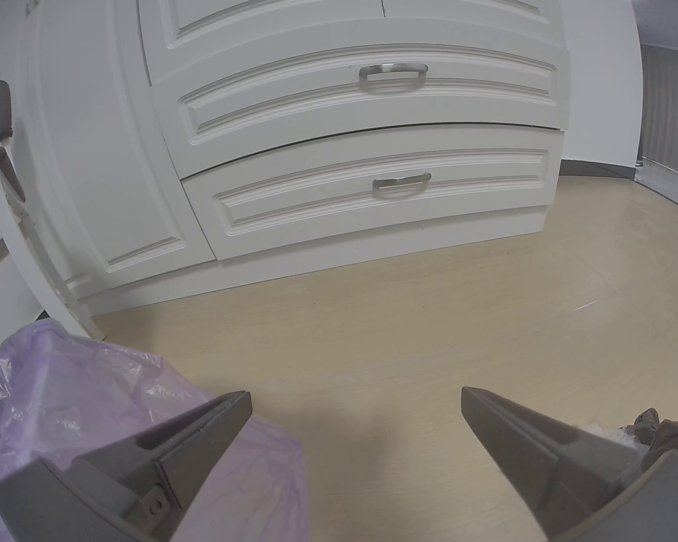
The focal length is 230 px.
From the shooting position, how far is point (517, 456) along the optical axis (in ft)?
0.148

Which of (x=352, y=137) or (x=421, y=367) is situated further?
(x=352, y=137)

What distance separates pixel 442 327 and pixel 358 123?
34.7 centimetres

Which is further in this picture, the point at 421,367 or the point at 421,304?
the point at 421,304

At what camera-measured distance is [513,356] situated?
24.7 cm

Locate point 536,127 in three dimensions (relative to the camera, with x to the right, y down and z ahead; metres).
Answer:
(0.391, -0.296, 0.319)

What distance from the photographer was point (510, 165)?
1.210 feet

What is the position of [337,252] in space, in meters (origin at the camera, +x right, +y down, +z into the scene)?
(-0.004, -0.040, 0.481)

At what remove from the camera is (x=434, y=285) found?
1.313 ft

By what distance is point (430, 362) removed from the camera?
0.909 ft

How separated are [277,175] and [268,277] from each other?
228 millimetres

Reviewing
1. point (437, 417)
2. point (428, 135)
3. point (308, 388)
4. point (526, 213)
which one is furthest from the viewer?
point (526, 213)

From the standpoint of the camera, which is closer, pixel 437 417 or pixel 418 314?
pixel 437 417

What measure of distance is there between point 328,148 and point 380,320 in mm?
296

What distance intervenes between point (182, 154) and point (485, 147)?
1.817ft

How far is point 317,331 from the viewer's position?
364 mm

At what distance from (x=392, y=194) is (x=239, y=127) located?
0.290 metres

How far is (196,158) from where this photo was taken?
0.344m

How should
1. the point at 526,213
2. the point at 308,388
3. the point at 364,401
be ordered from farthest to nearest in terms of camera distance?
the point at 526,213 > the point at 308,388 > the point at 364,401

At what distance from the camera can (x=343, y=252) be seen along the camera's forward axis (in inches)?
19.04

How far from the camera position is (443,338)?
30.3 cm

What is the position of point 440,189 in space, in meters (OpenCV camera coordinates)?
(0.195, -0.158, 0.405)

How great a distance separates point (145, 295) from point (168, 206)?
0.996 feet
